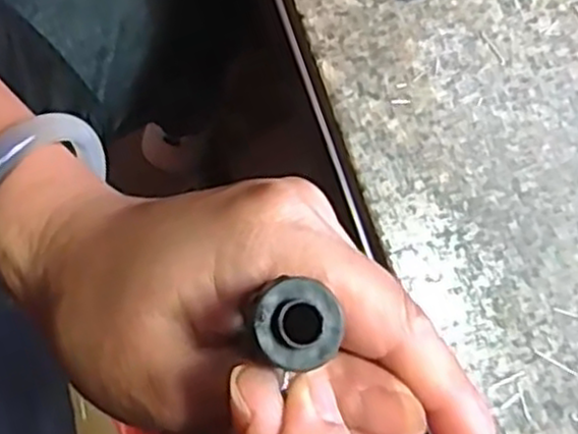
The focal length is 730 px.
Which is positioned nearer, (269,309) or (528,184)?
(269,309)

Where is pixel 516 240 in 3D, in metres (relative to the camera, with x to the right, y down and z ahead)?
(0.109, 0.010, 0.363)

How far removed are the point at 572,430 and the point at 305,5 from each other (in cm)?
23.5

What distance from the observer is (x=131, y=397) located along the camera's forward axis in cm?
17.5

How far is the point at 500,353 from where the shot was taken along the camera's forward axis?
0.355 meters

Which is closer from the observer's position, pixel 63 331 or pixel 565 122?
pixel 63 331

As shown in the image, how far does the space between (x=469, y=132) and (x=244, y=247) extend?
0.225m

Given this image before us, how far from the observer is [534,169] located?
0.369m

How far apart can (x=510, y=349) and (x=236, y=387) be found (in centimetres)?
23.4

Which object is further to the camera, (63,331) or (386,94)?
(386,94)

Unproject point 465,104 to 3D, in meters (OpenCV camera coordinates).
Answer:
(0.088, -0.057, 0.367)

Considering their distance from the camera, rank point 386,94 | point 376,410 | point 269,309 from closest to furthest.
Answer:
point 269,309 < point 376,410 < point 386,94

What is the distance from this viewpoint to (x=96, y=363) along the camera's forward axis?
0.180m

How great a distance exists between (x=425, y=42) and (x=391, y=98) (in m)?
0.036

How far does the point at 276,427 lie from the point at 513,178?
0.819ft

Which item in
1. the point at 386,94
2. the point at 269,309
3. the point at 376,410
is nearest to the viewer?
the point at 269,309

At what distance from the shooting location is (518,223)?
0.364 meters

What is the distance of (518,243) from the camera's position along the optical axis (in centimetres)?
36.3

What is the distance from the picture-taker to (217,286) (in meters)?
0.169

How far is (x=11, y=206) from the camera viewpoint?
0.208 metres

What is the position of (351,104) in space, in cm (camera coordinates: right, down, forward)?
(3.0, -5.5, 35.6)

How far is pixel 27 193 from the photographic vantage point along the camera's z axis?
0.210 meters

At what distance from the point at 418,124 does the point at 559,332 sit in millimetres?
117
